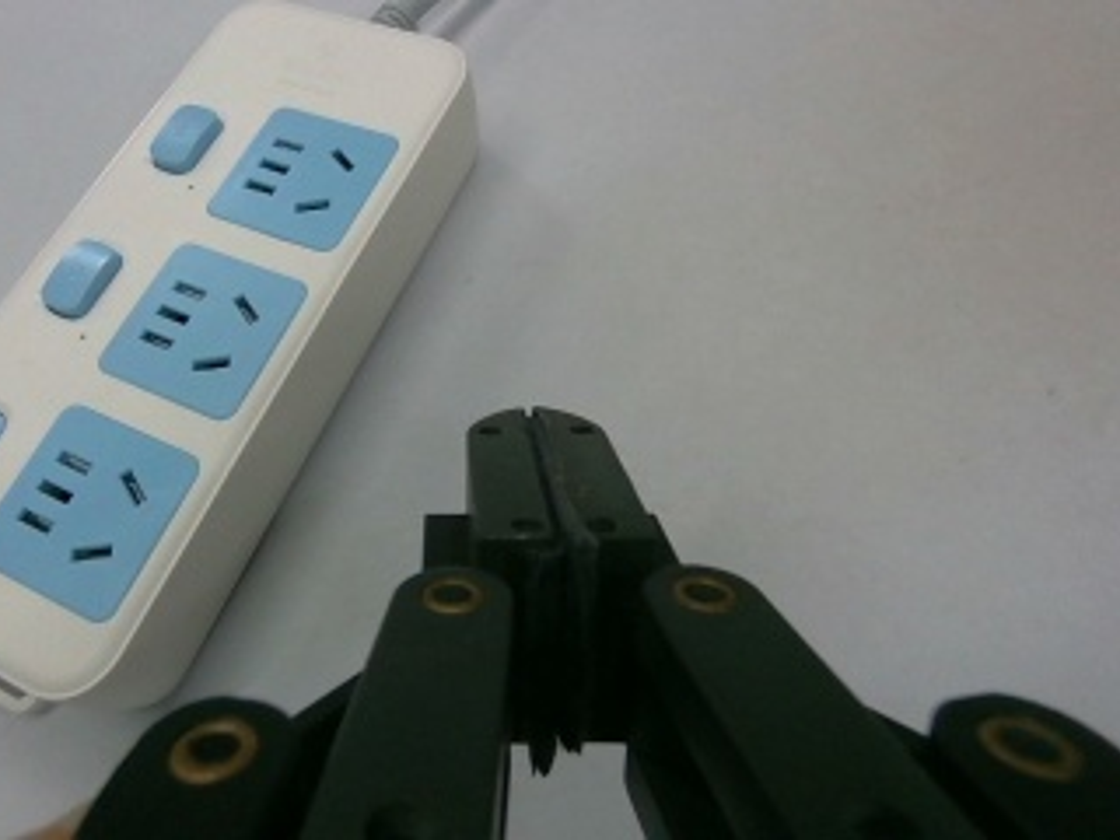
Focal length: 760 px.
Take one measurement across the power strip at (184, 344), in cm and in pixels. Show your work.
Physical span ≈ 7.6 cm
Endpoints: (49, 240), (310, 440)
Span in the image = sqrt((310 - 49)^2 + (440 - 240)^2) = 329 px
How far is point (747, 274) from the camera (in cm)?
18.4
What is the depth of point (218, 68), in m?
0.189
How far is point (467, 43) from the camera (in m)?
0.225
